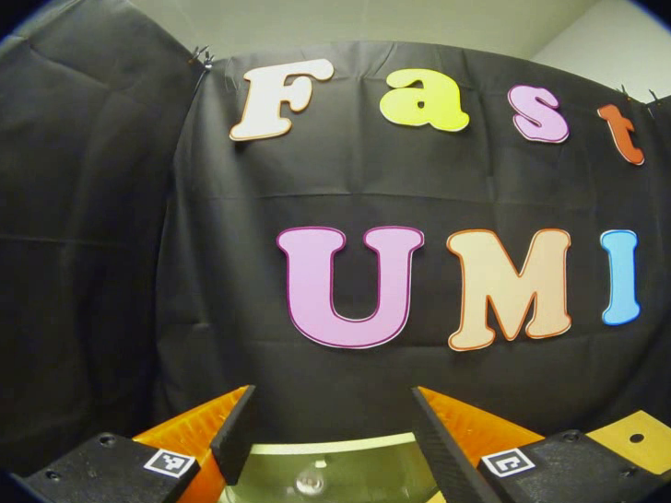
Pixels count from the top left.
Who's farther from the camera here, point (466,448) or point (467,306)?
[1] point (466,448)
[2] point (467,306)
[2] point (467,306)
Estimate the camera's range to point (447,60).
[1] 31.7cm
[2] 16.4cm
[3] 61.1cm
[4] 8.5cm
[3] 61.1cm
Work out how far point (550,232) is from the camera's viewpoint.
[1] 23.7cm
[2] 55.1cm
[3] 84.1cm
[4] 36.1cm
[2] 55.1cm
How far back from the lens is point (417,46)?
[1] 29.3cm
[2] 62.3cm
[3] 132.6cm
[4] 13.8cm
[2] 62.3cm
does the camera sit more than 100cm from point (578,253)
[1] Yes
[2] No
[2] No
Please report the distance between the lens and point (511,324).
[1] 55.3cm
[2] 82.0cm
[1] 55.3cm
